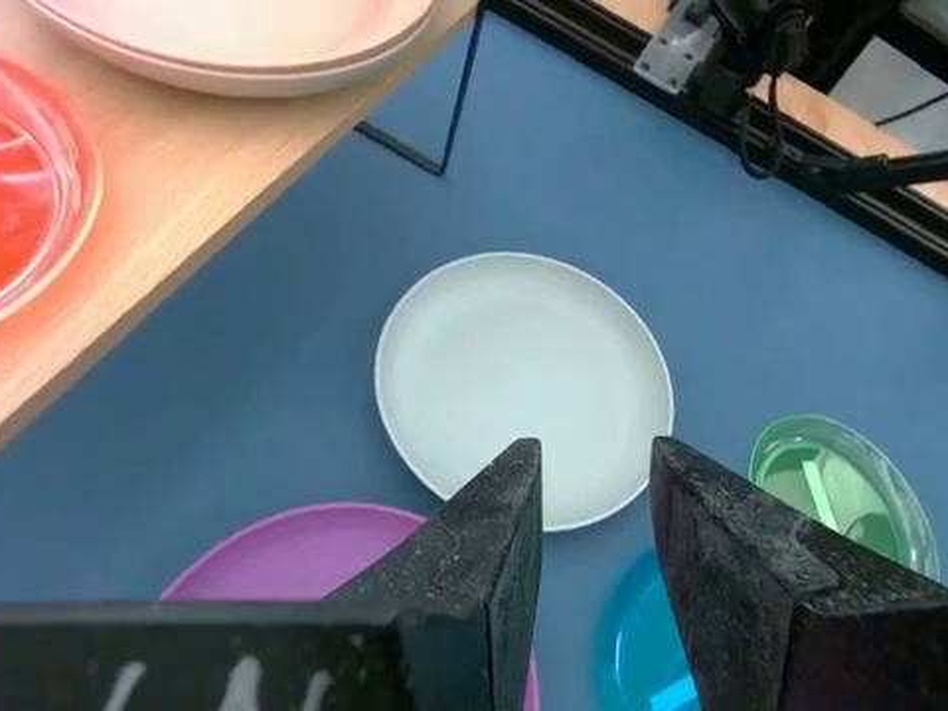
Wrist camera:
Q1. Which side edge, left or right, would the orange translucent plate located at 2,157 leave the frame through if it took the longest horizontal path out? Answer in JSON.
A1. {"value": "right"}

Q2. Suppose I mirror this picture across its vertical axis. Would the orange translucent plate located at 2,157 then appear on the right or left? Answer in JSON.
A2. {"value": "right"}

